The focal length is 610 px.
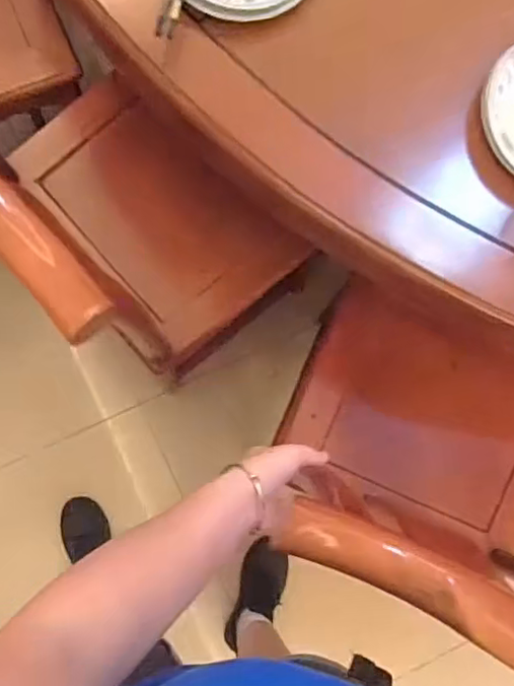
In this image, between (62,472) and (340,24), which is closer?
(340,24)

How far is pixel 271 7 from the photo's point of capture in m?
0.67

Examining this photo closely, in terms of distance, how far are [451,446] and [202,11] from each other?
680 millimetres

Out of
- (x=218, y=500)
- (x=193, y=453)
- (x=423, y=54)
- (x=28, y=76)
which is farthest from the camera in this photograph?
(x=193, y=453)

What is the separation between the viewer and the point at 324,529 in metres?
0.38

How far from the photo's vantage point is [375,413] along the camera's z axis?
0.97m

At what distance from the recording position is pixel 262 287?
1014mm

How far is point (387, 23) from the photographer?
89.2 centimetres

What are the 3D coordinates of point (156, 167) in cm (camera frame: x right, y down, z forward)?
(-14.3, -24.0, 91.8)

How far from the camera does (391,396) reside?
0.97 m

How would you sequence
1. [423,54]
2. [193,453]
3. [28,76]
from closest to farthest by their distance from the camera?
[423,54] → [28,76] → [193,453]

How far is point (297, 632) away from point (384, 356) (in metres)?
0.60

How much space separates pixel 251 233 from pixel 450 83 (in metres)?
0.34

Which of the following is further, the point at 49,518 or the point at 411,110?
the point at 49,518

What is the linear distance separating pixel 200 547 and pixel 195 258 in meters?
0.58

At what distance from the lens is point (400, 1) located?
869 mm

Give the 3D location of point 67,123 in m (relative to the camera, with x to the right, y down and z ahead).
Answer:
(-0.293, -0.328, 1.004)

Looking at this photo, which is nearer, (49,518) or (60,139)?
(60,139)

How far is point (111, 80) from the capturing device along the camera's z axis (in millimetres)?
1000

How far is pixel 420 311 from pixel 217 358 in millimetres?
486

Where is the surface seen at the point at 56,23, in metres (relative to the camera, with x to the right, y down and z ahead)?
(-0.303, -0.468, 1.001)

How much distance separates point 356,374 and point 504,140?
409mm

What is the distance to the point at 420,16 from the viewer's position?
34.40 inches
